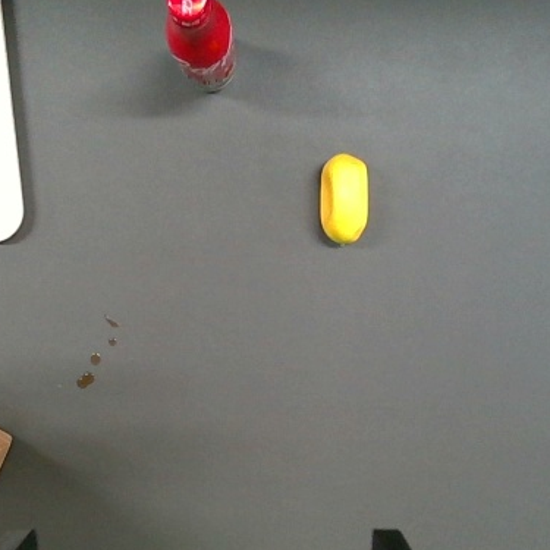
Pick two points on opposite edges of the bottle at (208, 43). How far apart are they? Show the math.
Real size ≈ 4.9 cm
Opposite edges: (167, 43), (232, 43)
Apparent size = 232 - 167 = 65 px
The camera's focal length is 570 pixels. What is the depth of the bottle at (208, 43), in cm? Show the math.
Depth = focal length · real size / apparent size = 570 · 4.9 / 65 = 43.0 cm
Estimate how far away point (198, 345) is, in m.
0.606
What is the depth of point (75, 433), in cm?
63.5
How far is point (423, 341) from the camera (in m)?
0.598
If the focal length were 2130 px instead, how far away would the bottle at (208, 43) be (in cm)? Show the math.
Depth = focal length · real size / apparent size = 2130 · 4.9 / 65 = 160.6 cm
